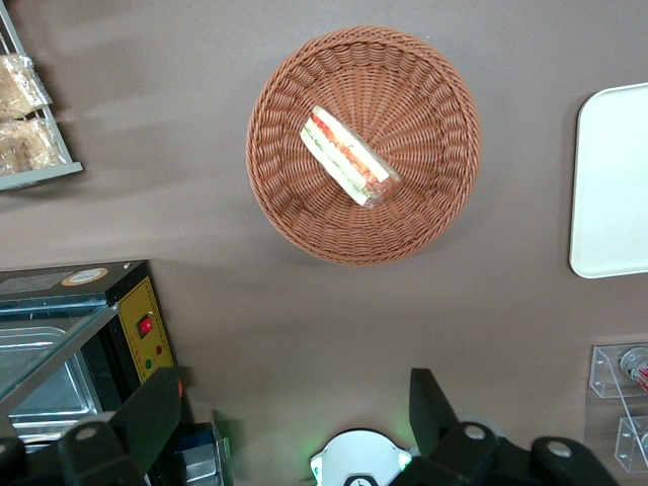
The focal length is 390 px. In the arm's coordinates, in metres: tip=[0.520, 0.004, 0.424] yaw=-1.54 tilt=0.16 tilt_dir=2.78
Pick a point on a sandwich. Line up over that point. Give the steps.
Sandwich: pixel (349, 158)
Spot straight below the gripper: (334, 193)
Error right in the image ≈ 0.022 m
Error up in the image ≈ 0.056 m
Image right, in the arm's axes = (cos(yaw), sin(yaw)) = (cos(-1.54), sin(-1.54)) = (0.031, -1.000)
Image up, in the arm's axes = (-sin(yaw), cos(yaw)) = (1.000, 0.031)
Move = error right × image right + error up × image up = 0.022 × (0.031, -1.000) + 0.056 × (1.000, 0.031) = (0.057, -0.020) m
Target = tip + move = (0.520, 0.004) + (0.057, -0.020) = (0.577, -0.016) m
Length of the move = √(0.057² + (-0.020)²) = 0.060 m
Already lined up (within 0.02 m)? 0.060 ≥ 0.02, so no
